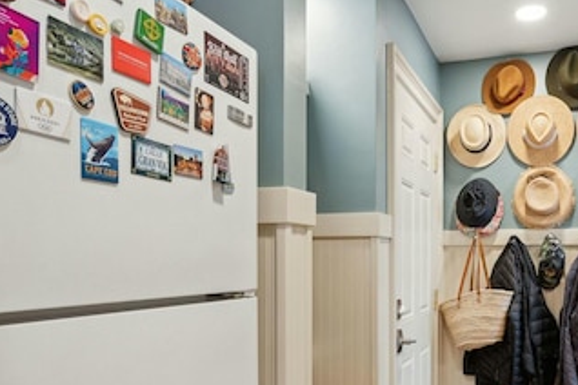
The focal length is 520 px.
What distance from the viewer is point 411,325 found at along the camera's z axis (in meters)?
2.31

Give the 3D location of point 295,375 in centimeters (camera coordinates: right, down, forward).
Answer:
(2, 44, 124)

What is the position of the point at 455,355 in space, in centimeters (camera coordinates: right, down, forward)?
(93, 91, 272)

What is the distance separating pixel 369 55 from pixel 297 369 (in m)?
1.25

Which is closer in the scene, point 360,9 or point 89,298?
point 89,298

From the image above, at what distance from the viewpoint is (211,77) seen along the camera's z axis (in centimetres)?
107

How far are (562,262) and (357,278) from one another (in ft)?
4.22

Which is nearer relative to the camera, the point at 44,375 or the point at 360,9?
the point at 44,375

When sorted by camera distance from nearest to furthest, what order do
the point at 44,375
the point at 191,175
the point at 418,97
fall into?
1. the point at 44,375
2. the point at 191,175
3. the point at 418,97

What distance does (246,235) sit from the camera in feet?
3.68

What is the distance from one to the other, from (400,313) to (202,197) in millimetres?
1428

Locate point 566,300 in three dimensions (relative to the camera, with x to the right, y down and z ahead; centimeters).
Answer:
(140, 54, 237)

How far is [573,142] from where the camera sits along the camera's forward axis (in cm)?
260

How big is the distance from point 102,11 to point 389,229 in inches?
54.3

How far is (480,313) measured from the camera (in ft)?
8.15

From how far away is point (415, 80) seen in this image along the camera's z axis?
2.37 metres

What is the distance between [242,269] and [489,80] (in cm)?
228

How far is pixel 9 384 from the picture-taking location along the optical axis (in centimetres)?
66

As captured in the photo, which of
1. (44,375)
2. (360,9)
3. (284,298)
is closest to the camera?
(44,375)

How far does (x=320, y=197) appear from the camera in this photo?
206 cm

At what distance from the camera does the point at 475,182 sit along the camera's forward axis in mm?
2779

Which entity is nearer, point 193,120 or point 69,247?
point 69,247

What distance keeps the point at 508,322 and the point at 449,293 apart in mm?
402
